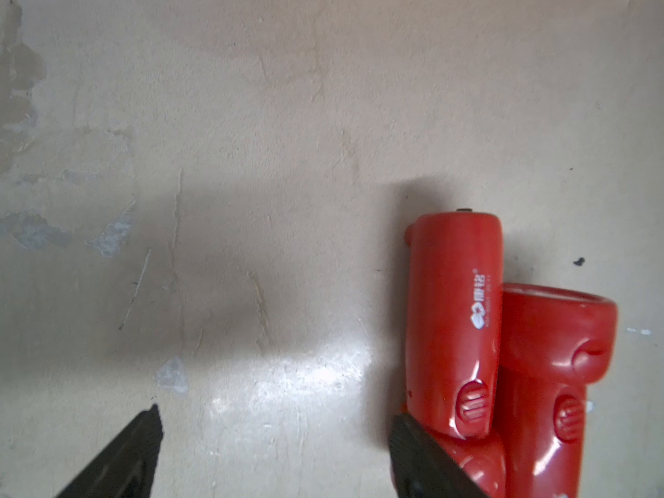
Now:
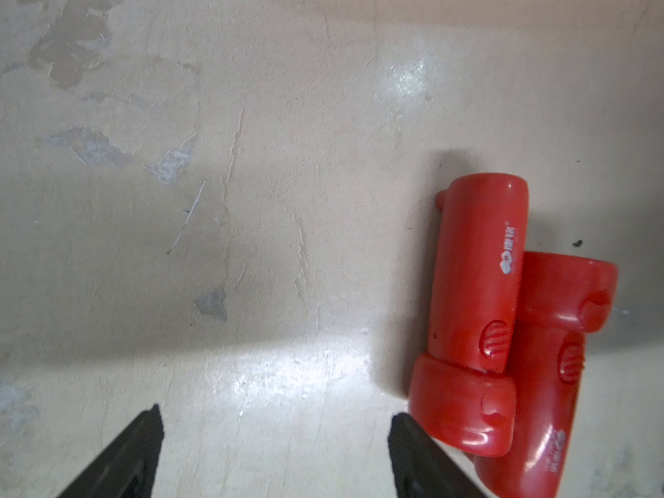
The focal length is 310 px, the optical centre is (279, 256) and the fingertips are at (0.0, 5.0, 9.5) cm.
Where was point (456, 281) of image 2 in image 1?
[426, 336]
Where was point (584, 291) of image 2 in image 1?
[576, 339]
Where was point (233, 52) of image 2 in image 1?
[164, 110]
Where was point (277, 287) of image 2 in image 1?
[238, 350]
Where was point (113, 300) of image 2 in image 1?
[71, 382]
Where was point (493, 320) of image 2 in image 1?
[468, 382]
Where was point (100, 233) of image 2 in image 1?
[49, 317]
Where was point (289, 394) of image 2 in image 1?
[263, 459]
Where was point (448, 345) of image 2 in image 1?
[423, 407]
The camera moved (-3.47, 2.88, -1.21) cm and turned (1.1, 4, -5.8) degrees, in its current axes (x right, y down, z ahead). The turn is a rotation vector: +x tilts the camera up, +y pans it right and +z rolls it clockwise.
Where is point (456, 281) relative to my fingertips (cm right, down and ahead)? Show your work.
Same point in image 1: (426, 336)
Lens distortion: small
With the camera's turn undone = (426, 336) rotated by (-1.1, -4, 5.8) degrees = (392, 353)
Shift in y = 353 − 281 = 72 px
Pixels from centre = 353 − 256 = 97 px
Depth = (focal length × move down − pixels from centre × move ahead) / shift = (310 × 2.88 − 97 × (-1.21)) / 72 = (892.8 − (-117.37)) / 72 = 1010.17 / 72 = 14.0 cm
Right of the camera ≈ 8.1 cm
Down from the camera ≈ 1.0 cm
Offset = (right, down, depth) − fingertips = (8.1, 1.0, 14.0) − (0.0, 5.0, 9.5) = (8.1, -4.0, 4.5) cm
If I closed now, would that point be between the fingertips? no
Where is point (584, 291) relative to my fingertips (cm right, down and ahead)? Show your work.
Same point in image 1: (576, 339)
Lens distortion: small
With the camera's turn undone = (576, 339) rotated by (-1.1, -4, 5.8) degrees = (529, 367)
Shift in y = 367 − 291 = 76 px
Pixels from centre = 367 − 256 = 111 px
Depth = (focal length × move down − pixels from centre × move ahead) / shift = (310 × 2.88 − 111 × (-1.21)) / 76 = (892.8 − (-134.31)) / 76 = 1027.11 / 76 = 13.5 cm
Right of the camera ≈ 13.4 cm
Down from the camera ≈ 1.4 cm
Offset = (right, down, depth) − fingertips = (13.4, 1.4, 13.5) − (0.0, 5.0, 9.5) = (13.4, -3.6, 4.0) cm
If I closed now, would that point be between the fingertips? no
